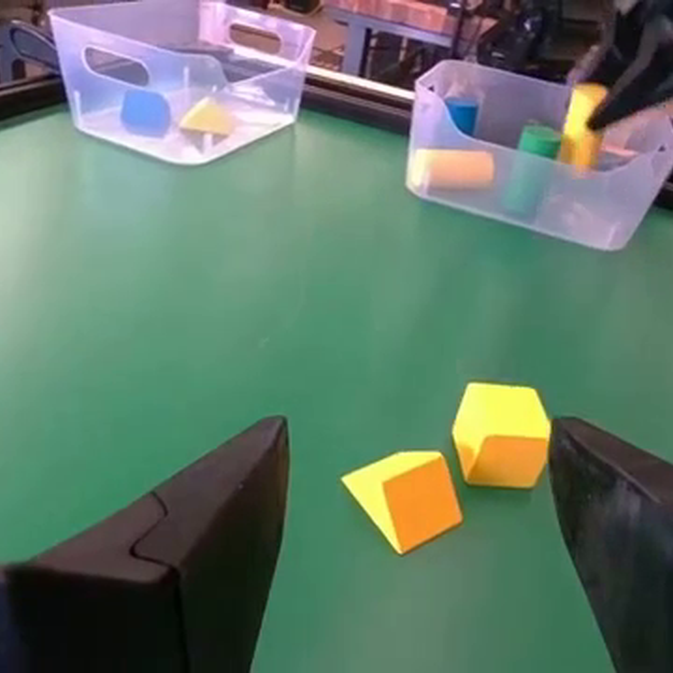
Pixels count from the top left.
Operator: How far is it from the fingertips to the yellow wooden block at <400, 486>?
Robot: 11.4 cm
